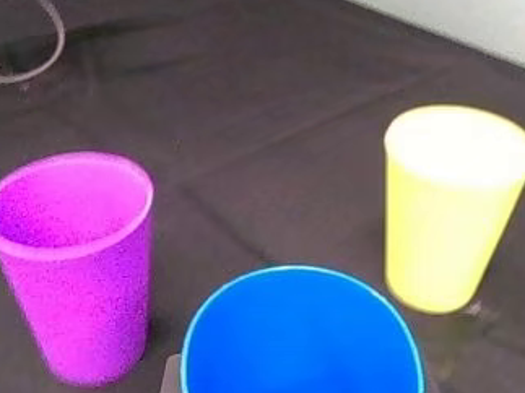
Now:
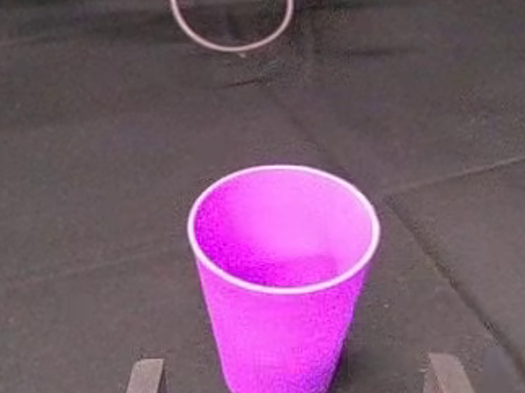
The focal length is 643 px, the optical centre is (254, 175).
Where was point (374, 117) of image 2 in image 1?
[158, 122]
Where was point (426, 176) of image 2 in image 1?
[209, 162]
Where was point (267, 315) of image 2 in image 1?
[65, 280]
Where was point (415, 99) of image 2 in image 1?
[192, 102]
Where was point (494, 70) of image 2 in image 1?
[258, 68]
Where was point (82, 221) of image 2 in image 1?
out of view
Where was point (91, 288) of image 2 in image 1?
out of view
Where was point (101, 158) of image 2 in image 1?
out of view
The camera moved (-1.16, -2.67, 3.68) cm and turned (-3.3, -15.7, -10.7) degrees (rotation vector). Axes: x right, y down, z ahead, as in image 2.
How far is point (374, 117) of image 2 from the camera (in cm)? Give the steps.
Match in image 1: (158, 122)
Lens distortion: small
Corrected for the turn = (158, 122) rotated by (3.3, 15.7, 10.7) degrees = (349, 84)
Parallax in y = 84 − 117 = -33 px
Pixels from centre = 84 − 175 = -91 px
Depth = (focal length × move down − pixels from centre × move ahead) ÷ parallax = (643 × (-2.67) − (-91) × 3.68) ÷ (-33) = (-1716.81 − (-334.88)) ÷ (-33) = -1381.93 ÷ (-33) = 41.9 cm
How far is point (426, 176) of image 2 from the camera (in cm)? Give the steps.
Match in image 1: (209, 162)
Lens distortion: small
Corrected for the turn = (209, 162) rotated by (3.3, 15.7, 10.7) degrees = (393, 133)
Parallax in y = 133 − 176 = -43 px
Pixels from centre = 133 − 175 = -42 px
Depth = (focal length × move down − pixels from centre × move ahead) ÷ parallax = (643 × (-2.67) − (-42) × 3.68) ÷ (-43) = (-1716.81 − (-154.56)) ÷ (-43) = -1562.25 ÷ (-43) = 36.3 cm
